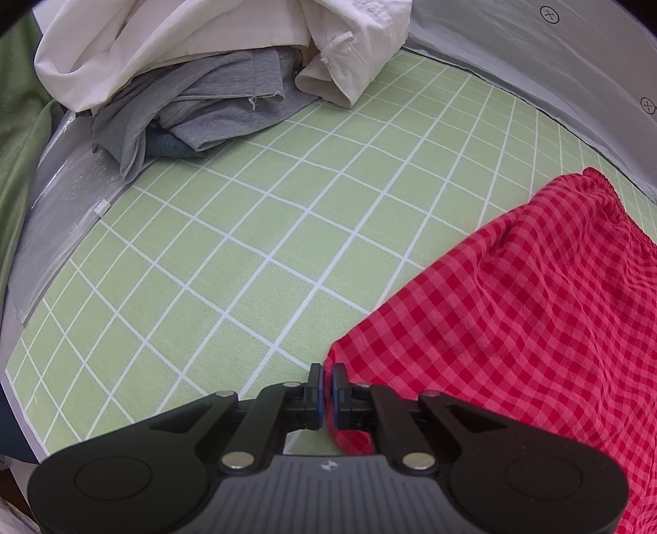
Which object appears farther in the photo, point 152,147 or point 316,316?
point 152,147

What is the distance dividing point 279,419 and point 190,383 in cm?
10.5

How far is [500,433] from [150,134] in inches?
13.11

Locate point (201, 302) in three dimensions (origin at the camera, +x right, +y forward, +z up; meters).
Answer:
(-0.080, 0.184, -0.003)

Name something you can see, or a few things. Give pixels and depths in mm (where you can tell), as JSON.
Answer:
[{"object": "red checked shorts", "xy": [534, 312], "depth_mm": 163}, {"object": "white garment", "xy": [185, 45]}, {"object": "grey garment", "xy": [205, 107], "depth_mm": 225}, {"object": "pale grey cloth", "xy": [534, 54]}, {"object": "green grid mat", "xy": [246, 247], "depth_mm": 200}]

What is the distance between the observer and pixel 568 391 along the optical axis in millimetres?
142

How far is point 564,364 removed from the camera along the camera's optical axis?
151 millimetres

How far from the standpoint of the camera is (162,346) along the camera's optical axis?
17.2cm

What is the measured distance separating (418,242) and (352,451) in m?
0.138

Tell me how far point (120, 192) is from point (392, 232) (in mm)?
253

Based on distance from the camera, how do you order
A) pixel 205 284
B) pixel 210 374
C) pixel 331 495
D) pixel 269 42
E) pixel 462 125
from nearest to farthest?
pixel 331 495 < pixel 210 374 < pixel 205 284 < pixel 269 42 < pixel 462 125

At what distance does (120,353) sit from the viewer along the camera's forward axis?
0.555 feet

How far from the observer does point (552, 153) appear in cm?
25.7

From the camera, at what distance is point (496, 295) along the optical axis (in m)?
0.176

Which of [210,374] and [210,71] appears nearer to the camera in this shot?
[210,374]

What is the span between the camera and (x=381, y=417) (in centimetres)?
7.9

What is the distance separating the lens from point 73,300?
186mm

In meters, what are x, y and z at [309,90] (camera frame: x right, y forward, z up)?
(-0.018, 0.273, 0.222)
